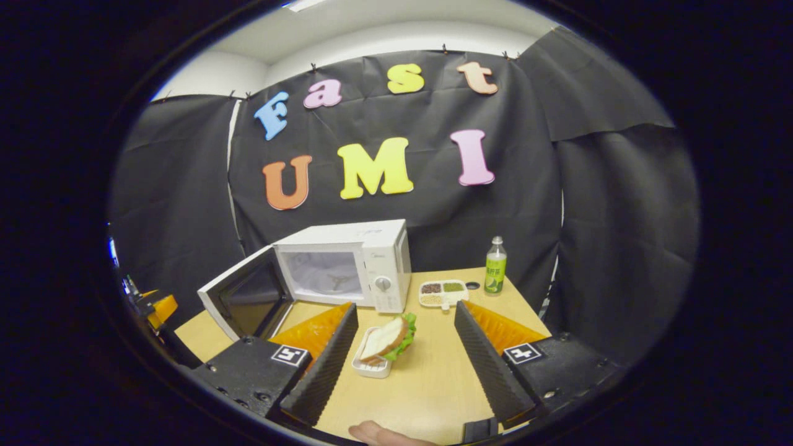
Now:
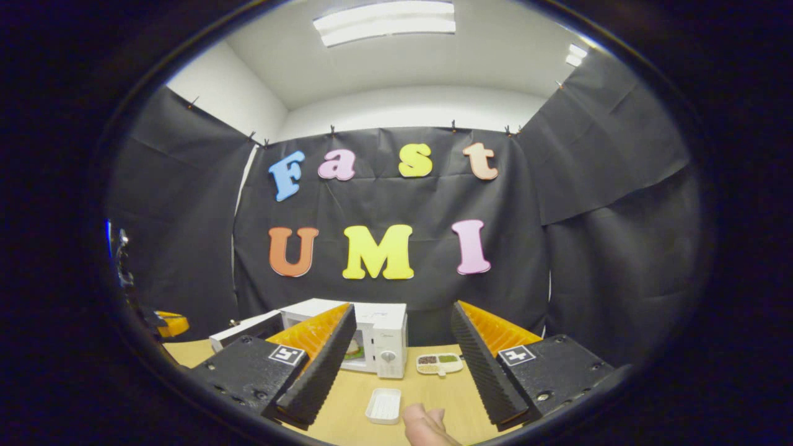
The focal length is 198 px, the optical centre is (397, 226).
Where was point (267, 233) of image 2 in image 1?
[261, 171]
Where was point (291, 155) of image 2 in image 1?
[274, 97]
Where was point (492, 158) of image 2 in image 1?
[490, 76]
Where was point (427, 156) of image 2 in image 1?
[418, 74]
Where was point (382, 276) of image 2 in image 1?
[381, 192]
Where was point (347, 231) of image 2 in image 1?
[340, 152]
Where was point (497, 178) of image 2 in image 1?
[497, 93]
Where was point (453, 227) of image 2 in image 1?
[452, 136]
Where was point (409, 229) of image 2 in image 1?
[404, 141]
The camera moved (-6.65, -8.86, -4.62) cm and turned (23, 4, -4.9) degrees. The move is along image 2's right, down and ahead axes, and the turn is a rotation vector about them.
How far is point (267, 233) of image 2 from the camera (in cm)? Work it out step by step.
In image 1: (261, 171)
Lens distortion: too large to triangulate
Estimated depth ≈ 92.1 cm
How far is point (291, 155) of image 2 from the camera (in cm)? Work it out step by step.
In image 1: (274, 97)
Lens distortion: too large to triangulate
Estimated depth ≈ 105.2 cm
